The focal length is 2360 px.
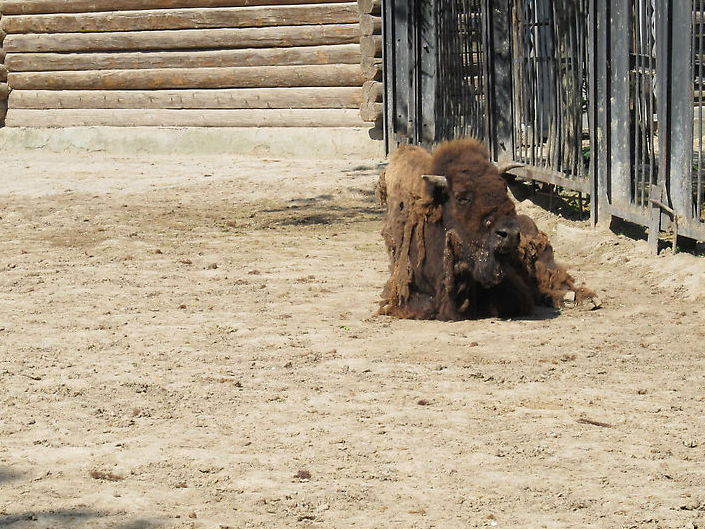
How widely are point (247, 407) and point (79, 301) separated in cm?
468

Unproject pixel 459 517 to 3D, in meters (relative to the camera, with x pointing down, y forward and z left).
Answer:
(0.89, 8.32, -0.38)

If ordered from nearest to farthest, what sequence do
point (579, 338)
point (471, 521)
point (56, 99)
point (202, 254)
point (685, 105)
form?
1. point (471, 521)
2. point (579, 338)
3. point (685, 105)
4. point (202, 254)
5. point (56, 99)

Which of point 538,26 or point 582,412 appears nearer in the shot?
point 582,412

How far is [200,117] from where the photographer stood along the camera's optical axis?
3168 centimetres

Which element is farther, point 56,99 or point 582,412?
point 56,99

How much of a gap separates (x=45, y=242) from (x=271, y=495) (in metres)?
11.1

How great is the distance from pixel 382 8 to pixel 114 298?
11.7m

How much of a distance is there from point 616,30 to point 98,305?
4.64 metres

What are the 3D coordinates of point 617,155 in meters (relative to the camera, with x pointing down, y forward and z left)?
(-0.81, 17.63, -1.98)

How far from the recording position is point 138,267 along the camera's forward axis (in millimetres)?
17412

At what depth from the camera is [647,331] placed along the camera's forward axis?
13.3 m

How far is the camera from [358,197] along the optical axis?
77.5ft

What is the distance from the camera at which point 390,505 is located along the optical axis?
8.56 metres

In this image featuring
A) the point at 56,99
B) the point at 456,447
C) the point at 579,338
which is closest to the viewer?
the point at 456,447

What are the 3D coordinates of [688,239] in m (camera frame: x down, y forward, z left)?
(-0.17, 16.14, -2.30)

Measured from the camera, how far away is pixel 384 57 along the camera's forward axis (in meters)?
26.1

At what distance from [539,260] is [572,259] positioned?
8.72 ft

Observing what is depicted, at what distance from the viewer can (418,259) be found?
46.7 feet

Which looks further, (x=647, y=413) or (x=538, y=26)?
(x=538, y=26)

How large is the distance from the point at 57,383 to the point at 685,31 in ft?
18.4

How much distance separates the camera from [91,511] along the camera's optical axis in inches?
337

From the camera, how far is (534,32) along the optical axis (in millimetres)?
20028
